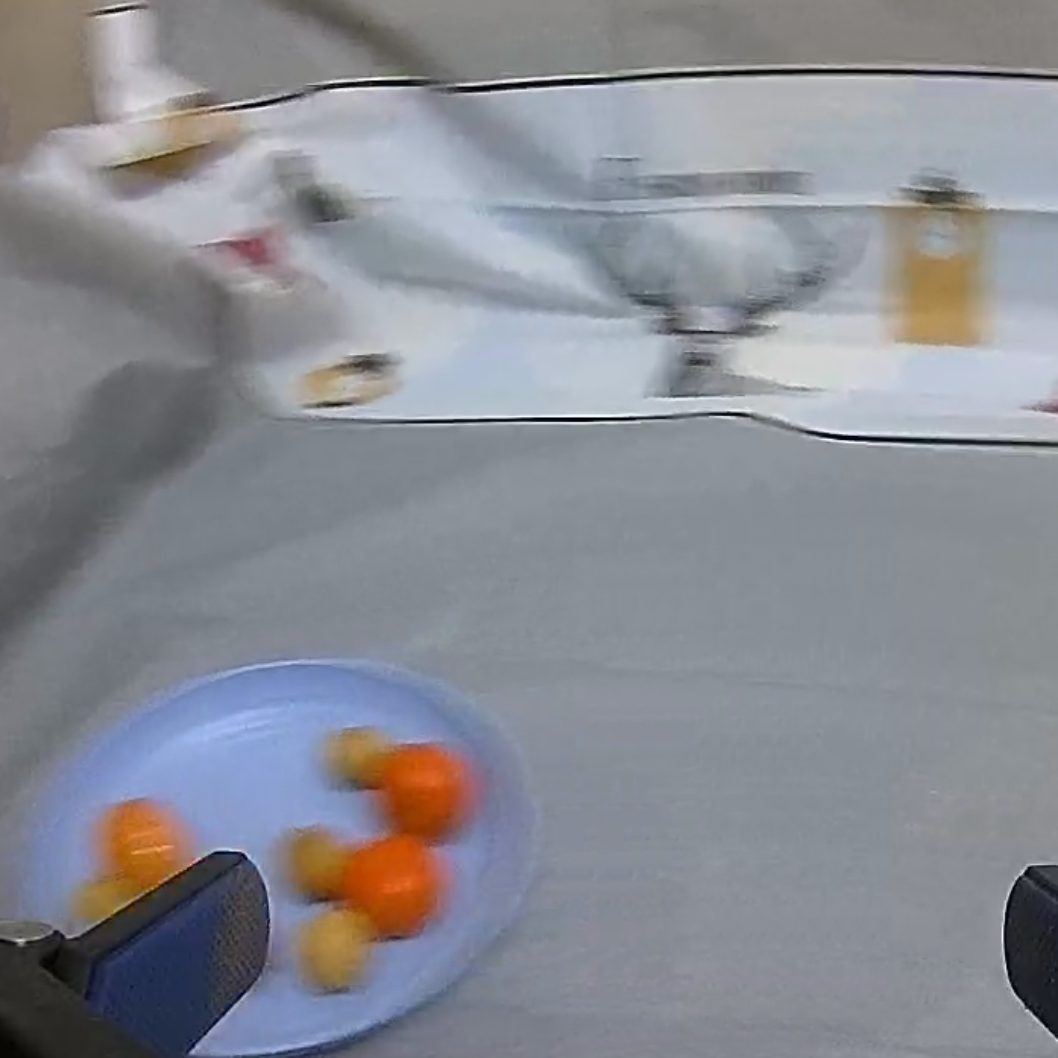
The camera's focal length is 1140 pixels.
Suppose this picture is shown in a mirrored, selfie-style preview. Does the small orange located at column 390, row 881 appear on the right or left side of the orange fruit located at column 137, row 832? Left.
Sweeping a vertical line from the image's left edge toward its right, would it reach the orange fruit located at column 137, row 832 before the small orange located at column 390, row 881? Yes.
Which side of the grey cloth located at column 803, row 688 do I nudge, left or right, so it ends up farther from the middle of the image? Left.
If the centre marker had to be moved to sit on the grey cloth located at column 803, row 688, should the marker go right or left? Right.
